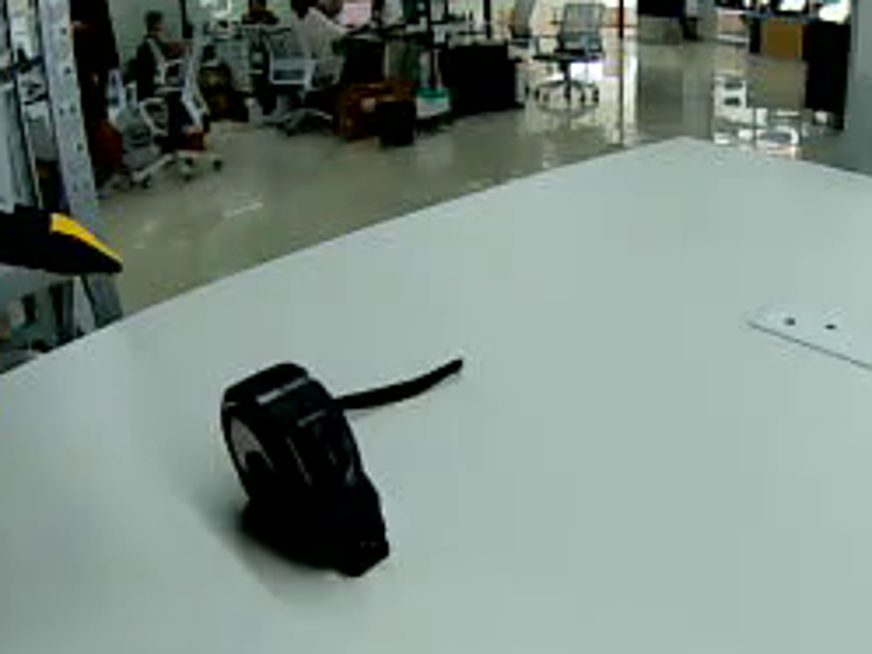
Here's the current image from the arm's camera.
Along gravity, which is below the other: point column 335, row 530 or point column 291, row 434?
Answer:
point column 335, row 530
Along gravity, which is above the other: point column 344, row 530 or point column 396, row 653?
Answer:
point column 344, row 530
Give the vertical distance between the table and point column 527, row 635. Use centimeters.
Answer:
0.0
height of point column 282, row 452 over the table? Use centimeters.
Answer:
6.3
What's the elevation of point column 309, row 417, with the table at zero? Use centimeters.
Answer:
7.5
